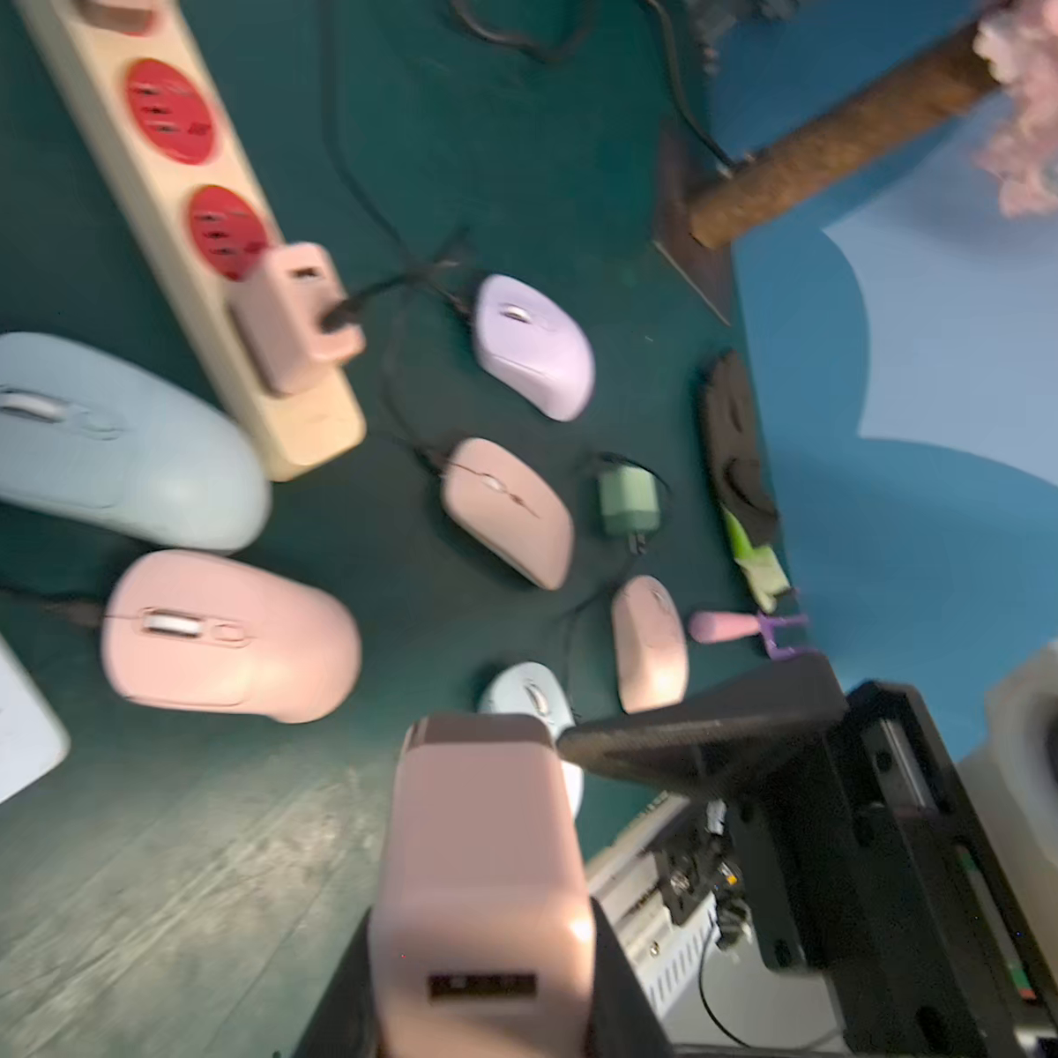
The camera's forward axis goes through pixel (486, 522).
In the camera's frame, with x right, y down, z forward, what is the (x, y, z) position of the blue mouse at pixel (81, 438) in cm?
(-13.8, -4.4, 20.5)

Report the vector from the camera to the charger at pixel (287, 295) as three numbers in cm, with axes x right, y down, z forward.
(-6.9, -9.3, 21.4)

